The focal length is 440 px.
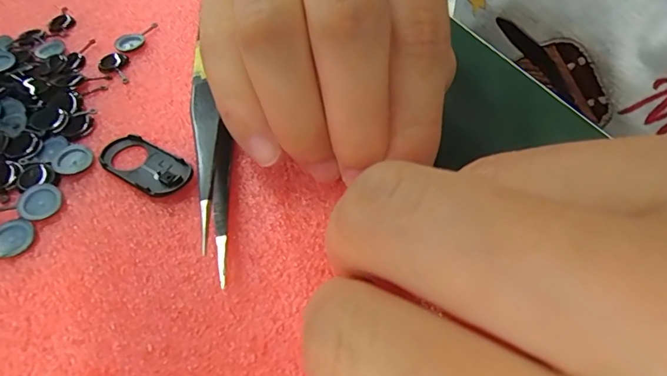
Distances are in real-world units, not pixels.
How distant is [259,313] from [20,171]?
3.30 inches

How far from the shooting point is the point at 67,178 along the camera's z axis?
12.4 centimetres

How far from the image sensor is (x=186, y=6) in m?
0.180

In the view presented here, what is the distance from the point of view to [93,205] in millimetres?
119

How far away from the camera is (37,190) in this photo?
0.119 m

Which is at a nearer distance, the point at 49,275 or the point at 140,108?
the point at 49,275

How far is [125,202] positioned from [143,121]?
3.2 centimetres

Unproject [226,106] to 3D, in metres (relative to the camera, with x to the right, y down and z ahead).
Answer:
(-0.026, -0.020, 0.105)

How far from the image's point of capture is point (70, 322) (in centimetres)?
9.8

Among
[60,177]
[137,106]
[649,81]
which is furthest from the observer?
[649,81]

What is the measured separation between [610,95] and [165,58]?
189mm

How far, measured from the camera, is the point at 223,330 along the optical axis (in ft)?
0.309

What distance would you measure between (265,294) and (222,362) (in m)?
0.016

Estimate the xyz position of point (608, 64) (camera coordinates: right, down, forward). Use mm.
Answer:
(118, -53, 188)

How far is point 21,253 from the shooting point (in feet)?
0.362

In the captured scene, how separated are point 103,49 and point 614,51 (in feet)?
0.676

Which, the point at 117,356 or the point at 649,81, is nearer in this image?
the point at 117,356

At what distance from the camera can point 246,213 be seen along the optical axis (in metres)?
0.113

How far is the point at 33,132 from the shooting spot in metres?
0.133

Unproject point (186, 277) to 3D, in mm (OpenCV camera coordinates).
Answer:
(-35, 21, 103)

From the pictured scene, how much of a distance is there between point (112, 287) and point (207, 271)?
0.074 feet

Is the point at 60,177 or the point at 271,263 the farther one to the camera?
the point at 60,177

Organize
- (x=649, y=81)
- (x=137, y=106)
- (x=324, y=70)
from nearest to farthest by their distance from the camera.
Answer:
(x=324, y=70)
(x=137, y=106)
(x=649, y=81)
